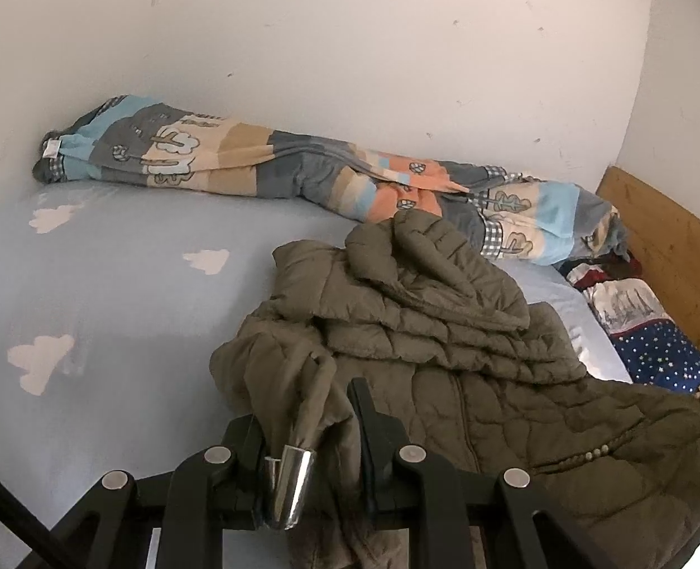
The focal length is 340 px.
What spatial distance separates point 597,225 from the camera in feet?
2.533

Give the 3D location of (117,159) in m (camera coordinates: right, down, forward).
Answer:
(-0.531, -0.301, 0.630)

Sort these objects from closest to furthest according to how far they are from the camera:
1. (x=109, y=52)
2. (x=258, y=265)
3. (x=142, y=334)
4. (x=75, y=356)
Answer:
(x=75, y=356)
(x=142, y=334)
(x=258, y=265)
(x=109, y=52)

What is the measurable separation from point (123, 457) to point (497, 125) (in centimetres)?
137.2

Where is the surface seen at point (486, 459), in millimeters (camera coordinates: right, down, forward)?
(140, 171, 292)

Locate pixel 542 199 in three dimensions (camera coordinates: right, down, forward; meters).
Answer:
(0.540, -0.240, 0.833)

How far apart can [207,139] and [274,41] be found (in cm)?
50.3

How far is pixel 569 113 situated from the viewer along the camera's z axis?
1.039 m

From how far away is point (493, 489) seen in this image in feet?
0.228

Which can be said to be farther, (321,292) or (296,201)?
(296,201)

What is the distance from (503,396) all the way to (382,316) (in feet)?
0.603

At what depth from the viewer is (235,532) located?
21.0 cm

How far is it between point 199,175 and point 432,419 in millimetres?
685

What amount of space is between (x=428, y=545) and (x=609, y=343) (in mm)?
879

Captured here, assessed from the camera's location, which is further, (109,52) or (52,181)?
(109,52)

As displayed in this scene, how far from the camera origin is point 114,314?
0.363m

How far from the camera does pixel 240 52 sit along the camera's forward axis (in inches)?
37.13

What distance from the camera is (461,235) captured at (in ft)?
1.803

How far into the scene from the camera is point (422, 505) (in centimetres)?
6.2

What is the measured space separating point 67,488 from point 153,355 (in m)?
0.184

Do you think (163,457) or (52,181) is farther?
(52,181)

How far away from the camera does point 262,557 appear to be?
199mm

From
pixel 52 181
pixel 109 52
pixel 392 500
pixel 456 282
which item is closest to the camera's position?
pixel 392 500
